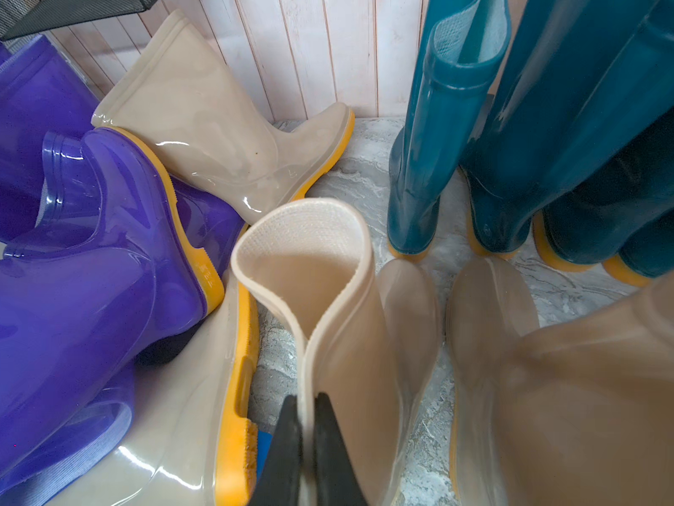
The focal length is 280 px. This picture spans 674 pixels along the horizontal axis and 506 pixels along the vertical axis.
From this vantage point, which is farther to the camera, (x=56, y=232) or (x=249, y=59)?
(x=249, y=59)

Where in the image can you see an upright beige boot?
[339,333]

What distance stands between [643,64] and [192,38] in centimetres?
40.4

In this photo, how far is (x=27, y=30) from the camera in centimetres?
38.1

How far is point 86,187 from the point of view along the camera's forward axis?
317 mm

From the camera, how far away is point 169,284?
268 mm

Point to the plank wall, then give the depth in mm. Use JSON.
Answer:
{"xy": [314, 52], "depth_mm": 493}

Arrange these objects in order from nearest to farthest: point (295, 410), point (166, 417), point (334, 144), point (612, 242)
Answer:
point (295, 410) < point (166, 417) < point (612, 242) < point (334, 144)

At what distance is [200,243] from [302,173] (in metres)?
0.169

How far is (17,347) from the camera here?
0.175m

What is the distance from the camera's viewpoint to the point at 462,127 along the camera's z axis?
193 mm

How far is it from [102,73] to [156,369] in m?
0.671

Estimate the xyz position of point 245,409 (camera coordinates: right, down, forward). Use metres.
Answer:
(-0.099, 0.156, 0.296)

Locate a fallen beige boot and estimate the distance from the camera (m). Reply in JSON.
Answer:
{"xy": [183, 429], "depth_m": 0.257}

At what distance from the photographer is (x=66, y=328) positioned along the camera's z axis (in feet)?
0.641

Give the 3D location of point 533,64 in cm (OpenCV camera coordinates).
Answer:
(16.0, -14.5, 25.0)

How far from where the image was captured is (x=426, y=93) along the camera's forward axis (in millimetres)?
183

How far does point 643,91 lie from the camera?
17.4 cm

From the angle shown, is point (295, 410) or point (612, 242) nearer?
point (295, 410)

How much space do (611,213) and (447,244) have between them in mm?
156
